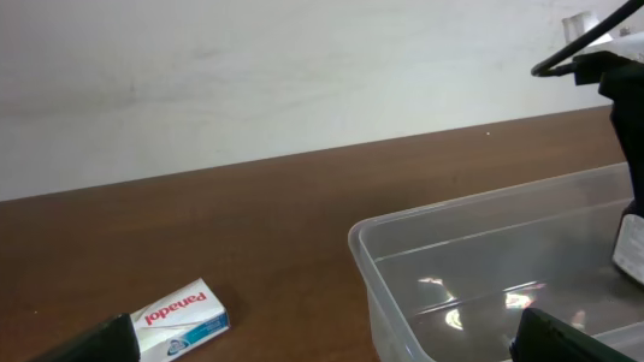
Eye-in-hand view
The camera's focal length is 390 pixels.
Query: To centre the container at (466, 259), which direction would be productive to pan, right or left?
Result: right
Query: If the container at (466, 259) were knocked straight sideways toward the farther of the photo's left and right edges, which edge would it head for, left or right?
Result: left
